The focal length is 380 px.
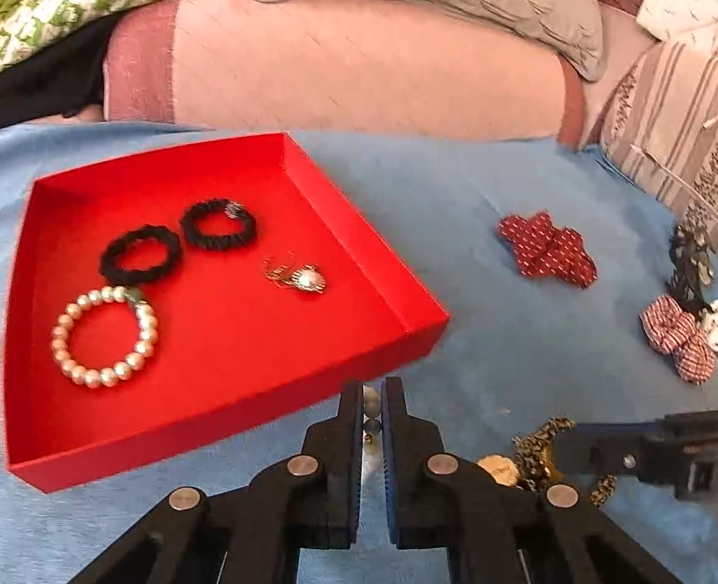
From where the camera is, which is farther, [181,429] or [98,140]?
[98,140]

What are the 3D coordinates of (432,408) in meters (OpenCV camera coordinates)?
(0.041, 0.065, 0.203)

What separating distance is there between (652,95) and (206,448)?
80.8 cm

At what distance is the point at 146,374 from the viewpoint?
0.580ft

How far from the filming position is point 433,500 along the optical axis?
0.233 feet

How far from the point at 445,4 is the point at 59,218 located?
0.546 metres

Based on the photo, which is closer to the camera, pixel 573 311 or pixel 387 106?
pixel 573 311

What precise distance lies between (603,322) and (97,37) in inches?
25.47

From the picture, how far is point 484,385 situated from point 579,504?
0.166 m

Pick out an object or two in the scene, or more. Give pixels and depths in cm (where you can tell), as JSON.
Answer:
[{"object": "pearl brooch", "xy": [308, 279], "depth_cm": 23.8}, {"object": "pearl bracelet", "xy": [59, 339]}, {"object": "blue towel", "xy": [470, 173], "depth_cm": 42.5}, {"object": "red tray", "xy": [251, 360], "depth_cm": 19.9}, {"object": "red dotted scrunchie", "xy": [547, 247], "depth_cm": 30.3}]

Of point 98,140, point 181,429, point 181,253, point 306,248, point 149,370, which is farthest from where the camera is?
point 98,140

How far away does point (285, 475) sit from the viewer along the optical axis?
0.075m

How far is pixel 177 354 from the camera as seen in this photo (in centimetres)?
19.0

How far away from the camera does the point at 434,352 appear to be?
0.232 meters

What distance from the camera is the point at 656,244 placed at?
16.38 inches

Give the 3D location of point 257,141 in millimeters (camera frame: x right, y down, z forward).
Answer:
(-91, -133, 314)

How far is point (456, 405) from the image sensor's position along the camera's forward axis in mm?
208

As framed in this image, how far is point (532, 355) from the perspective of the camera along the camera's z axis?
245 millimetres
